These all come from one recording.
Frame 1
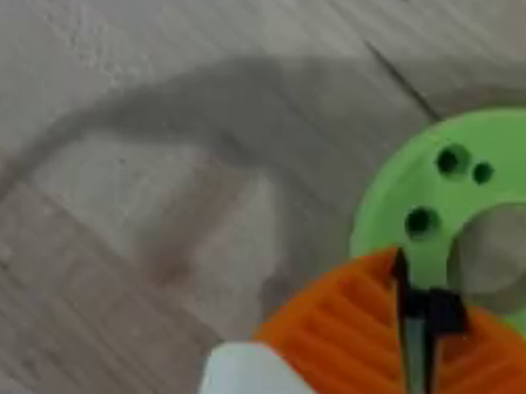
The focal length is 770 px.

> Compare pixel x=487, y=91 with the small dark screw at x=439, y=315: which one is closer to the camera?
small dark screw at x=439, y=315
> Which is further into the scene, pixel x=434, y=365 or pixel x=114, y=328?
pixel x=114, y=328
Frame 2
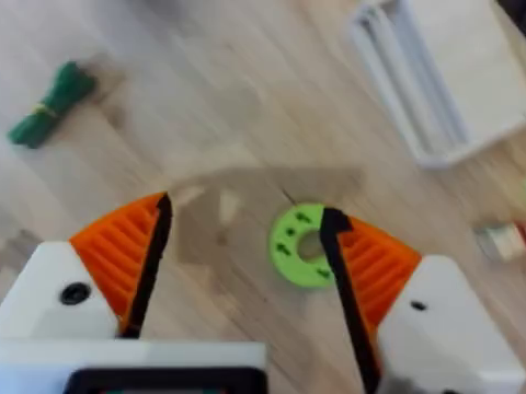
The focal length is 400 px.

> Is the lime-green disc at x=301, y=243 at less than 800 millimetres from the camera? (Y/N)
Y
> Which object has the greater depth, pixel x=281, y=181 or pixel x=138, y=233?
pixel x=281, y=181
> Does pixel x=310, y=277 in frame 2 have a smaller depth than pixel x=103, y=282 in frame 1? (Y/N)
N
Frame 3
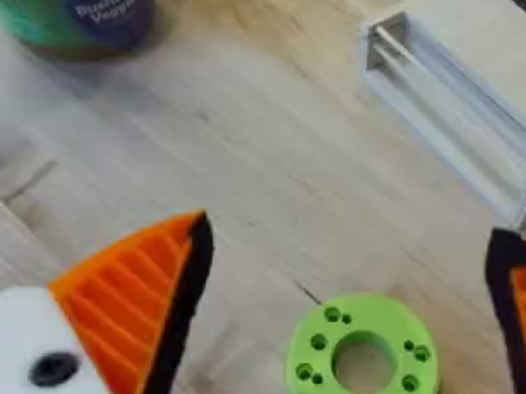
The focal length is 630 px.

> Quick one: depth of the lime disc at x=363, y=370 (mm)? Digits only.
368
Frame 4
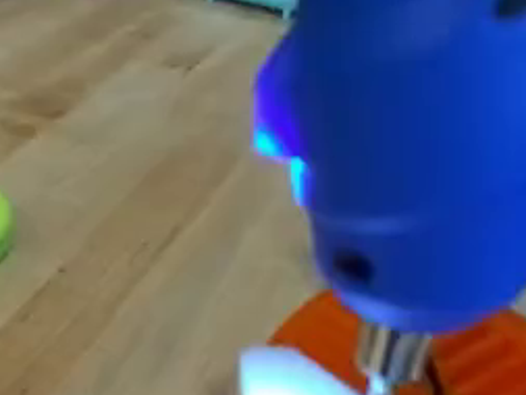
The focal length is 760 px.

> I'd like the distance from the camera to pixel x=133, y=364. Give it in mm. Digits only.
370
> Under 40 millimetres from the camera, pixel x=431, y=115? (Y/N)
N
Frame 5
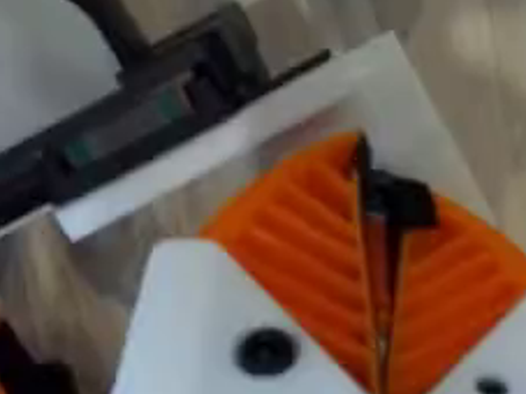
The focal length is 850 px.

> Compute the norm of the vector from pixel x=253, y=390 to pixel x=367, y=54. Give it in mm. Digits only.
84
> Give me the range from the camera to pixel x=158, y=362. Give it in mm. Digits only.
142
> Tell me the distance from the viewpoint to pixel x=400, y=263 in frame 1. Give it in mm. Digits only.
186
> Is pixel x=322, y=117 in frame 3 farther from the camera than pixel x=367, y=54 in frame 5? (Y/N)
Y
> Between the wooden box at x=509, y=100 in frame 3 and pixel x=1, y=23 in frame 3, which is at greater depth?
pixel x=1, y=23 in frame 3
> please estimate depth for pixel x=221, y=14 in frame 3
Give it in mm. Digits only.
555
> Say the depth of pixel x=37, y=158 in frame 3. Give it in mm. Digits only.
481
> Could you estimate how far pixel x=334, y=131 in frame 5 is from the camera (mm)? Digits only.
200
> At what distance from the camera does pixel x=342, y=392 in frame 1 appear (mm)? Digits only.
159
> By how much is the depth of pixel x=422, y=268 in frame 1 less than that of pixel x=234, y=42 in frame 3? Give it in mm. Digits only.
325
